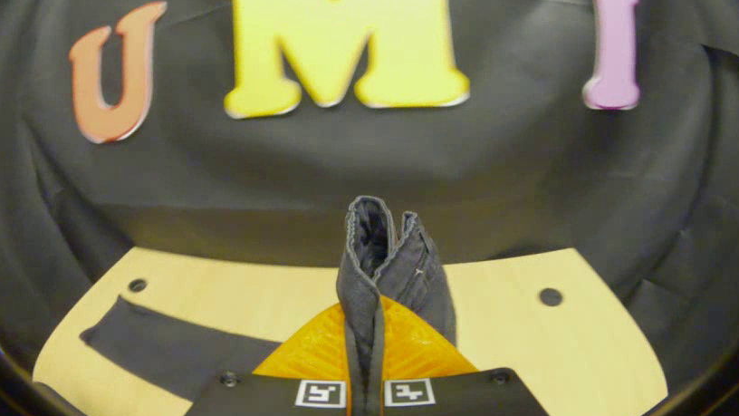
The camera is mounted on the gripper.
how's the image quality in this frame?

It's evenly lit but a bit soft, with dark, distorted edges.

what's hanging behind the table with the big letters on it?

a black sheet

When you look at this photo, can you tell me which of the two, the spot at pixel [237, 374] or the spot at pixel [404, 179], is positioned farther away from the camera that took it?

the spot at pixel [404, 179]

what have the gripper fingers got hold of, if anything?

dark grey fabric

